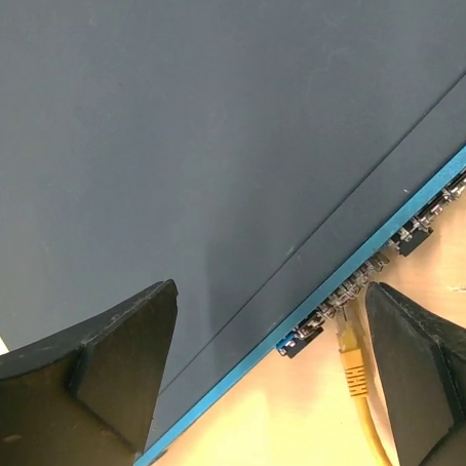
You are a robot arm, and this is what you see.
**Question:** Say whether the yellow plug located at 350,357 is less than 9 centimeters from the pincer tips.
**Answer:** yes

